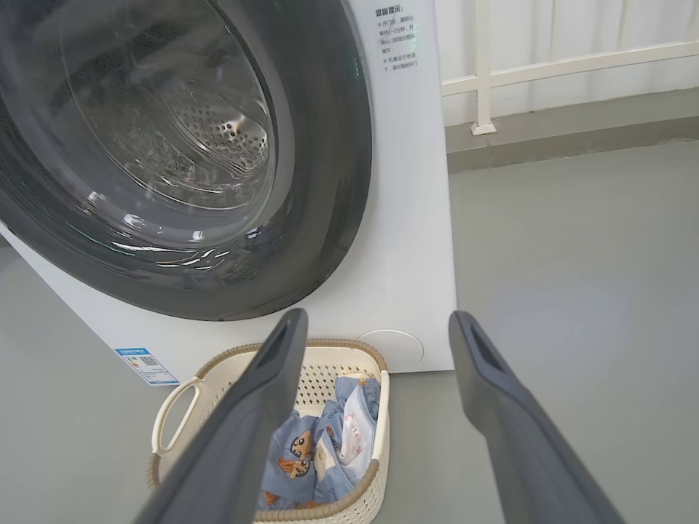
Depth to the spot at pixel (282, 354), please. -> Estimated at 8.6 centimetres.
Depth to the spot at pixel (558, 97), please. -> Estimated at 113.8 centimetres.
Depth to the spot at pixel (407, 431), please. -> Estimated at 51.1 centimetres.
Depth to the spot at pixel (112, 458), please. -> Estimated at 59.6 centimetres.
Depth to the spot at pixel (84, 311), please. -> Estimated at 56.1 centimetres.
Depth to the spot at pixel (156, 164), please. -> Estimated at 43.6 centimetres.
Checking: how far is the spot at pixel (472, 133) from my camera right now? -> Roughly 110.6 centimetres from the viewpoint.
